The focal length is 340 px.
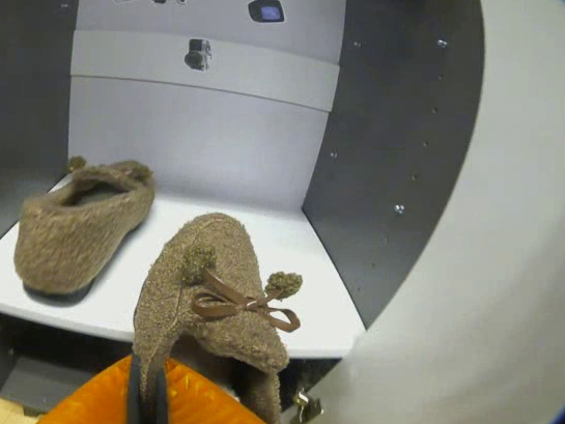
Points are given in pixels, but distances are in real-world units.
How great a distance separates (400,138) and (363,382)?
219 mm

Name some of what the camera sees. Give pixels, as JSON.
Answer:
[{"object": "white shelf", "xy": [306, 314]}, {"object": "open cabinet door", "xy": [503, 247]}]

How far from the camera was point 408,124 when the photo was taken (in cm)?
26.4

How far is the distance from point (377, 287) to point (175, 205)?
0.26 m

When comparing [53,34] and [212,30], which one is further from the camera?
[212,30]

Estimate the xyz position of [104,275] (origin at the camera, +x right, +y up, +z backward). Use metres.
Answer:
(-0.135, -0.058, -0.232)

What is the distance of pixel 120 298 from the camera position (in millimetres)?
216

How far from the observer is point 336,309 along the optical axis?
28.6 cm

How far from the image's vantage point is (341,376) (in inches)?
10.11

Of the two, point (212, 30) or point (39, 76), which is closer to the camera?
point (39, 76)

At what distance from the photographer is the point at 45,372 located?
27.3 cm

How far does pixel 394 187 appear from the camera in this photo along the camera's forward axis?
0.28 metres

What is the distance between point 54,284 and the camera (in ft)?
0.59

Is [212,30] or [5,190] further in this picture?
[212,30]

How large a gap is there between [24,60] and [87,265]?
242 mm

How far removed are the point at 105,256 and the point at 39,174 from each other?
189 mm

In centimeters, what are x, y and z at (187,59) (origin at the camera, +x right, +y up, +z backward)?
(-10.4, 22.4, -38.1)

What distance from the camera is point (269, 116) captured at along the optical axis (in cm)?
43.4
